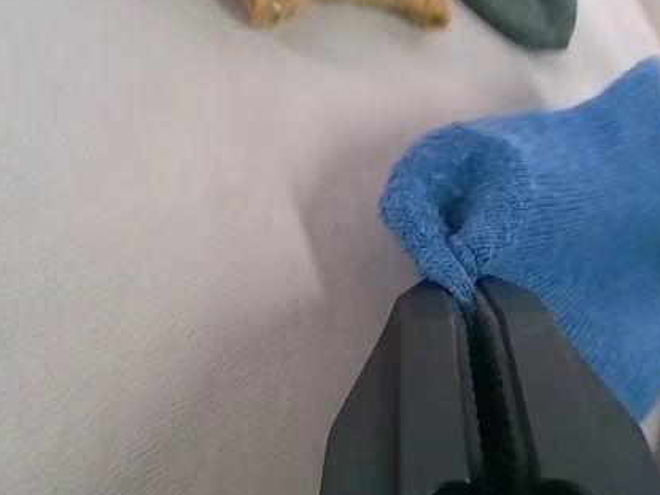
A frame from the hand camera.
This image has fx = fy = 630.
camera-to-surface at <477, 15> distance (cm): 21.1
straight-line distance the surface at <175, 77> to the surface at <344, 301> (cm): 5.0
closest between the surface at <344, 301> and the surface at <3, 358>: surface at <3, 358>
the surface at <495, 220> range from camera (cm): 10.3
the surface at <50, 104> camera range (cm): 9.9
measured distance the surface at <477, 15> to the surface at <56, 295> (cm): 17.5
